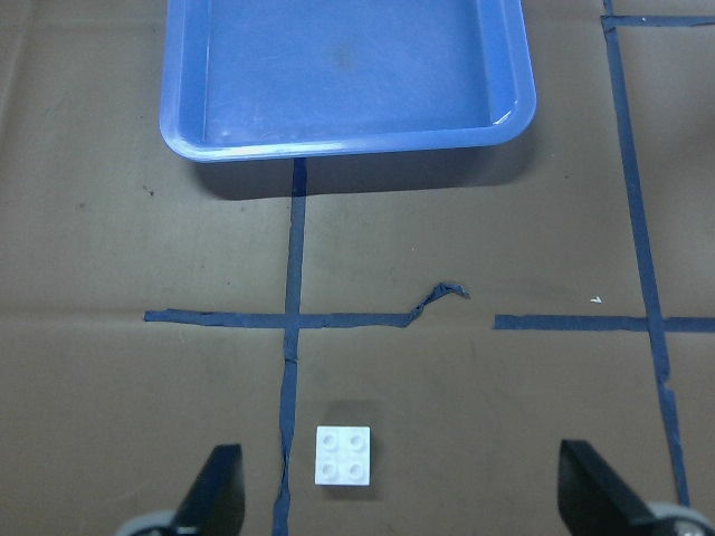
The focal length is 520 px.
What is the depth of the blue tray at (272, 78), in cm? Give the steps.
Physical size ≈ 25.8 cm
Opposite edges: (163, 80), (532, 80)
Size in pixels = 532 - 163 = 369 px
Depth = focal length * physical size / size in pixels = 520 * 25.8 / 369 = 36.4 cm
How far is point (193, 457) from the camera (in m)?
0.324
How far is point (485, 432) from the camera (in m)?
0.321
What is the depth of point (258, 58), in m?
0.405
